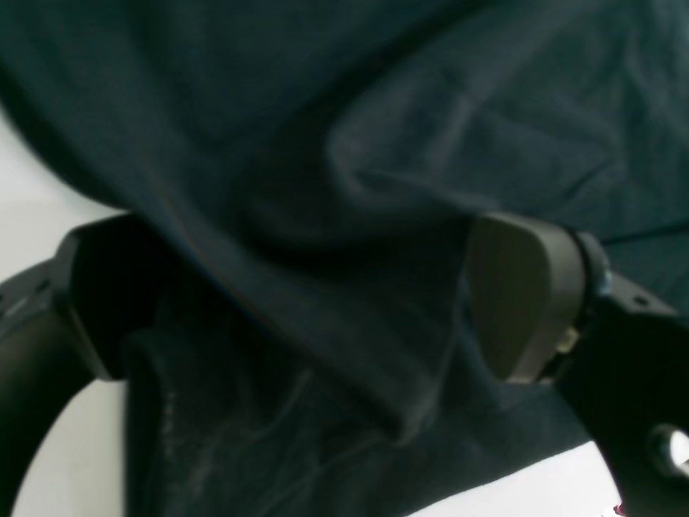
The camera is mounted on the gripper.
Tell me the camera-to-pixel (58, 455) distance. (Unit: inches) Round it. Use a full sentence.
Pixel (58, 455) appears at a camera distance of 4 inches.

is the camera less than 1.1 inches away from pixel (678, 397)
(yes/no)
no

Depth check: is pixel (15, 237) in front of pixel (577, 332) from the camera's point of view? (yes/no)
no

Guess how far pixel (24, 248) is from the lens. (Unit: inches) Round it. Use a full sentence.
The z-distance from the camera to pixel (24, 248) is 4 inches.

